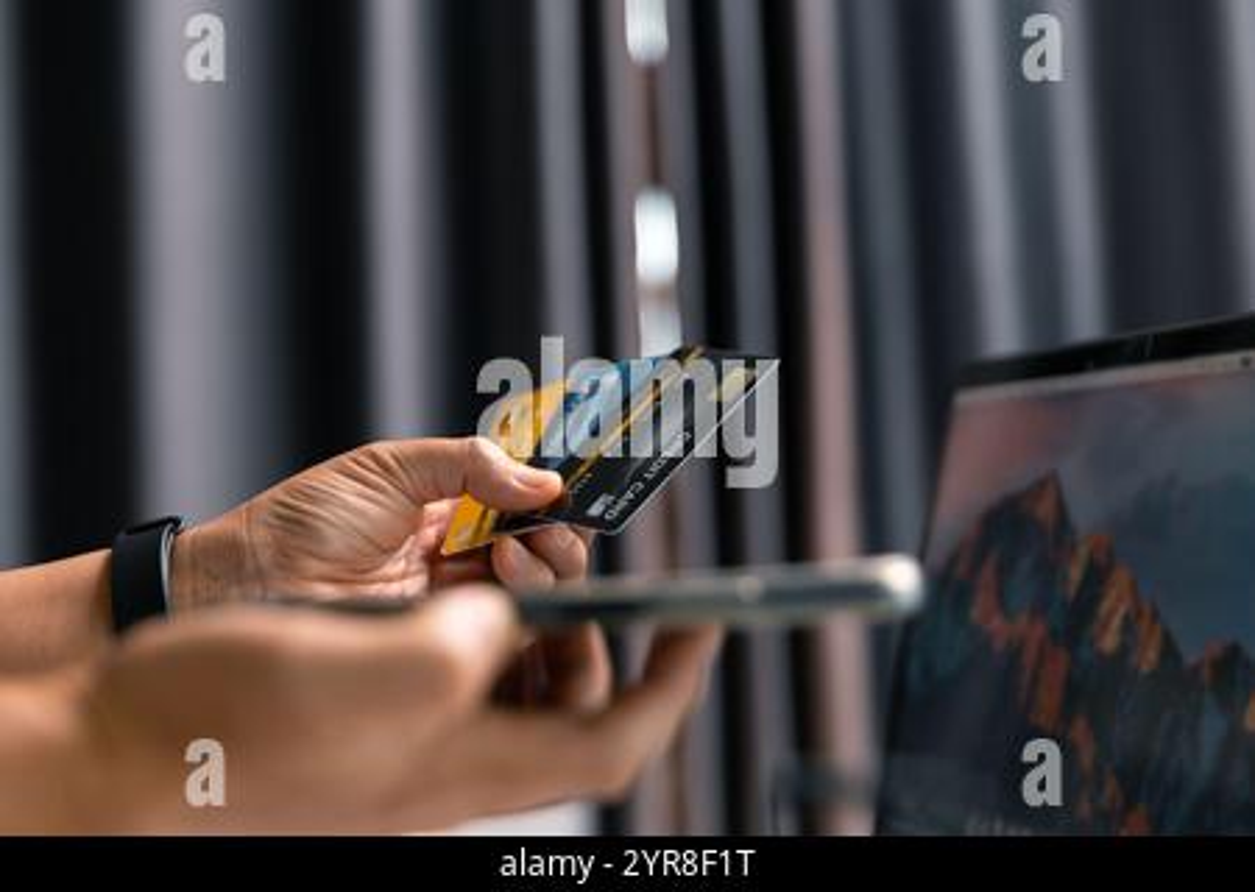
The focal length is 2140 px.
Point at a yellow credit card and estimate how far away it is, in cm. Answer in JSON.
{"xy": [517, 444], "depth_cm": 54.4}
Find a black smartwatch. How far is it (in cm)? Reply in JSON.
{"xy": [140, 572], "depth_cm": 53.3}
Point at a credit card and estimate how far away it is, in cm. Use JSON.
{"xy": [612, 436], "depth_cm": 48.5}
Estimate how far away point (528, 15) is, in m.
0.733
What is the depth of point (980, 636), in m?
0.462
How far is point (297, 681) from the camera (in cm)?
30.0
